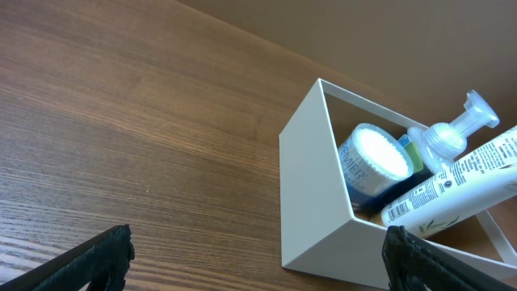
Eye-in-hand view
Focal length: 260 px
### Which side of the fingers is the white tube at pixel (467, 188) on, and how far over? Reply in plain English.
Laterally, the white tube at pixel (467, 188) lies away from the gripper tips by 18.6 centimeters right.

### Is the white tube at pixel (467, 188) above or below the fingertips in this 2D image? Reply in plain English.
In the 2D image, the white tube at pixel (467, 188) is above the fingertips.

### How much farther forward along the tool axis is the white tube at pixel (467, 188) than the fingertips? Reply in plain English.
In the pointing direction, the distance still to close between the jaws and the white tube at pixel (467, 188) is 12.1 centimeters.

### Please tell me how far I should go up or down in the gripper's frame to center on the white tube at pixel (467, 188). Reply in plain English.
The TCP, moving up or down in the tool frame to center on the white tube at pixel (467, 188), needs to go 6.4 centimeters down.

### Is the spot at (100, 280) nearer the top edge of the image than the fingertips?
No.

